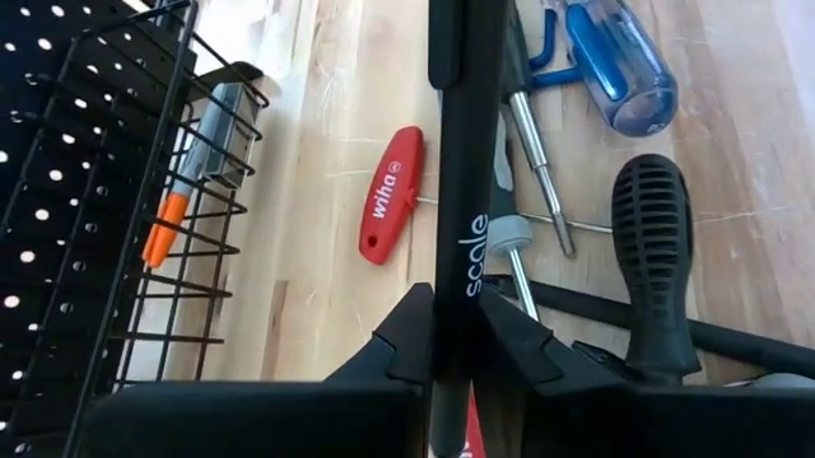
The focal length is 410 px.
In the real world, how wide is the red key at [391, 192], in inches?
The breadth of the red key at [391, 192] is about 1.1 inches.
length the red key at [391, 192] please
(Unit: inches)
A ruler laid along the red key at [391, 192] would read about 3.1 inches.
